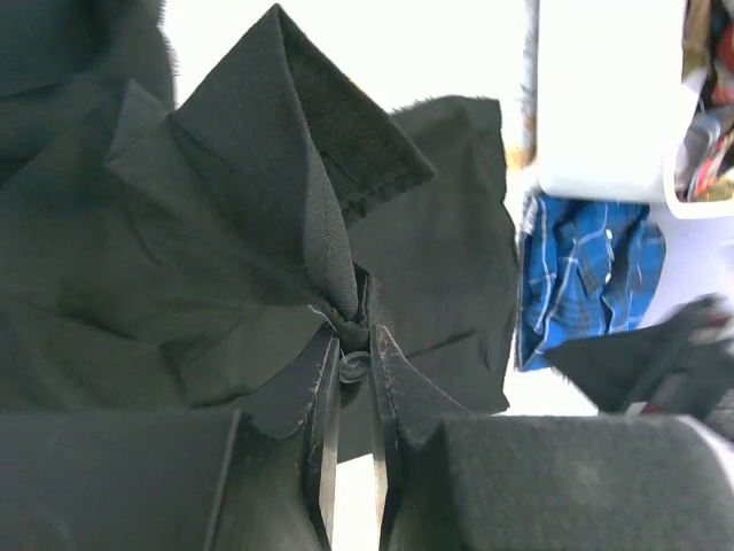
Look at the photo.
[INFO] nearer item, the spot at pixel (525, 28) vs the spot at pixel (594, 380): The spot at pixel (594, 380)
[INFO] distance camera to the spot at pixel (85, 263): 10.8 inches
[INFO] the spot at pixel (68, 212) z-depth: 10.6 inches
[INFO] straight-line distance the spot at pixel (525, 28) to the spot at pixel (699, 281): 17.4 inches
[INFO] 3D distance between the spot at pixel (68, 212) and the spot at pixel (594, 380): 15.0 inches
